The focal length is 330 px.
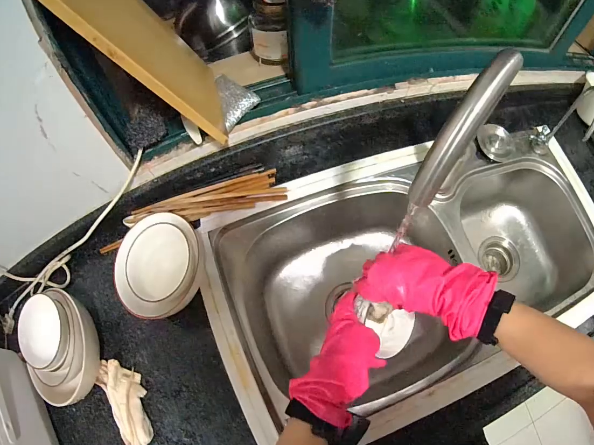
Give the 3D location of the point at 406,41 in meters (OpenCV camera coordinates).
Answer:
(0.167, -0.325, 0.500)

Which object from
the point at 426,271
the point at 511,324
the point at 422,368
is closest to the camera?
the point at 511,324

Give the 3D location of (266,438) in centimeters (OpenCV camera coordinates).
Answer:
(-6.6, 29.8, 39.9)

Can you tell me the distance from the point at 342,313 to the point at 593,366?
32.0cm

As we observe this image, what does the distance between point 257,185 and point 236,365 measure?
286mm

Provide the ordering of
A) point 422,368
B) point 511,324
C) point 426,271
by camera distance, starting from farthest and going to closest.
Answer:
point 422,368 → point 426,271 → point 511,324

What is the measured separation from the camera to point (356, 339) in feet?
1.234

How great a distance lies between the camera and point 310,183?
0.548 meters

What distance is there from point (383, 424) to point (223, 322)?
275 millimetres

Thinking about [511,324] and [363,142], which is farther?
[363,142]

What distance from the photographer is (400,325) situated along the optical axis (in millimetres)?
475

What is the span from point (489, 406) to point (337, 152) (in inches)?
19.56

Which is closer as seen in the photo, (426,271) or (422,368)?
(426,271)

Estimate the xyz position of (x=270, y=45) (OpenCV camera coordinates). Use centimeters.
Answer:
(-6.9, -30.8, 52.3)

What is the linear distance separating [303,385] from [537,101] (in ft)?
2.460

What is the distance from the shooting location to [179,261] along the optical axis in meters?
0.445

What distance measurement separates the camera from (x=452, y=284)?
0.336 m

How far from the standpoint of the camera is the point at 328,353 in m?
0.364

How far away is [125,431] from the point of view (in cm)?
39.8

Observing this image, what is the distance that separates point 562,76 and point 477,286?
642 mm

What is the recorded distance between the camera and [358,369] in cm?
34.8

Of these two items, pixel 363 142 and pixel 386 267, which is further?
pixel 363 142

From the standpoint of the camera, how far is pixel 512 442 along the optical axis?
960 mm
